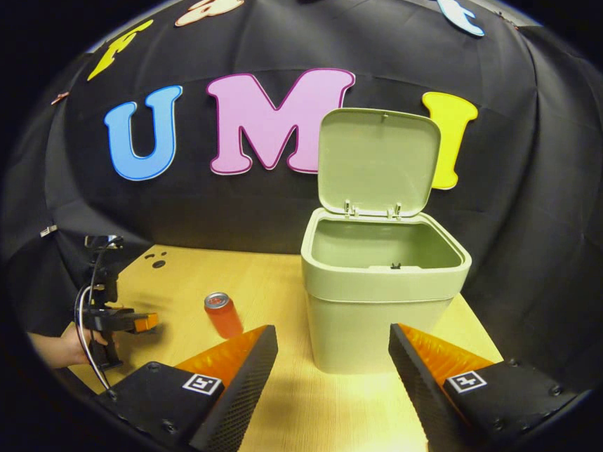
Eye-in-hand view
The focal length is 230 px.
depth at the surface at column 260, row 274: 0.678 m
camera-to-pale green bin seen at column 384, row 304 distance: 0.219 m
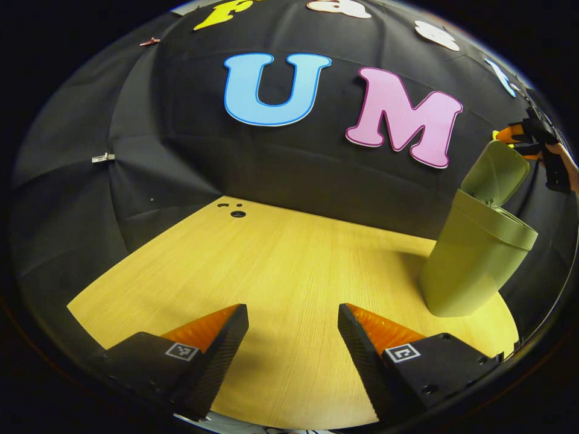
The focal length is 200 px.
depth at the surface at column 137, row 290: 0.275 m
camera-to-surface at column 326, row 225 distance: 0.676 m
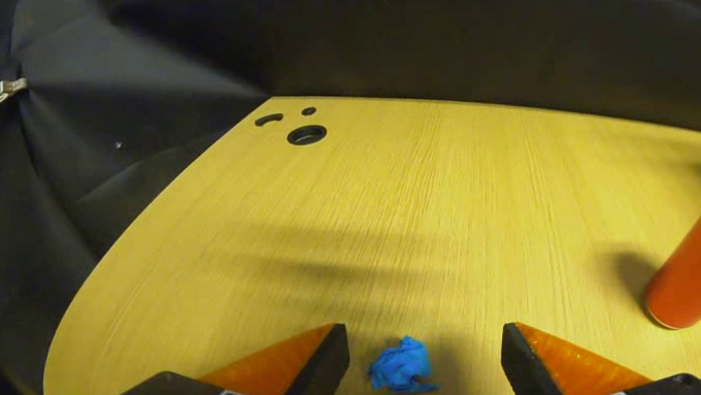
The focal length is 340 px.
depth at the small blue crumpled paper seen at column 402, row 368: 0.178 m
camera-to-wooden desktop seen at column 433, row 217 distance: 0.290 m
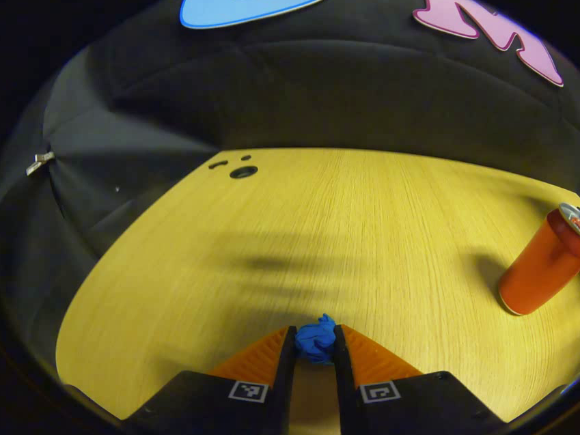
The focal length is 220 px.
depth at the surface at column 234, row 326: 0.164 m
camera-to-desk seen at column 312, row 240 distance: 0.239 m
